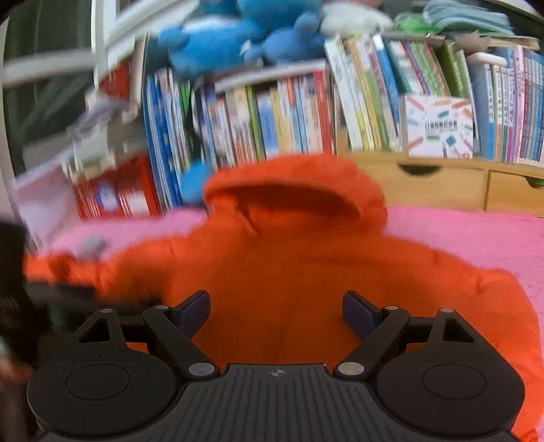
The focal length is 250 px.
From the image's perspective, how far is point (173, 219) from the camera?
1.535 feet

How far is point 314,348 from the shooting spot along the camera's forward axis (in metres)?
0.144

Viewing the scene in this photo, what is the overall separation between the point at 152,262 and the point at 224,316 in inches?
4.86

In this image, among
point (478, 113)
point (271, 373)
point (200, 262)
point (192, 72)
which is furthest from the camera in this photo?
point (192, 72)

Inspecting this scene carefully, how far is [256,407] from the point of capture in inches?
1.68

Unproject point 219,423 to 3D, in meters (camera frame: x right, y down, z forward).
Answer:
(-0.011, 0.036, 0.037)

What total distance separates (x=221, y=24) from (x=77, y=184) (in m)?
0.545

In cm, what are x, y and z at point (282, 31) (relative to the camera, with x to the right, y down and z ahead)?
(0.8, -33.9, 32.9)

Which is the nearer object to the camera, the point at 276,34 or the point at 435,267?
the point at 435,267

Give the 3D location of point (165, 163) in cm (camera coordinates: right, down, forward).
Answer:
(-22.2, -13.7, 45.3)

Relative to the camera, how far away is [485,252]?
9.37 inches

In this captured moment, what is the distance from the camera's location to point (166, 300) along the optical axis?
210mm

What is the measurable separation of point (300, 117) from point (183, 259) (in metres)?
0.297

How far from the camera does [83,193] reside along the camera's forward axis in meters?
0.543

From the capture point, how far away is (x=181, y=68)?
15.02 inches

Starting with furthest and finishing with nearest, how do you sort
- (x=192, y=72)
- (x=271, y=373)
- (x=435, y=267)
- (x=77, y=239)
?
(x=77, y=239) > (x=192, y=72) > (x=435, y=267) > (x=271, y=373)

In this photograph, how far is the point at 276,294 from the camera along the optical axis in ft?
0.634

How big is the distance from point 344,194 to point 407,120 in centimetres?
18.2

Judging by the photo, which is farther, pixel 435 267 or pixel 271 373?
pixel 435 267

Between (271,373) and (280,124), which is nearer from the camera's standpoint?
(271,373)

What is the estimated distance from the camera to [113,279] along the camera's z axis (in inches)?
9.78

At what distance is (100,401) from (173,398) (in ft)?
0.056

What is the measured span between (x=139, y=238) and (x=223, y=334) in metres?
0.333
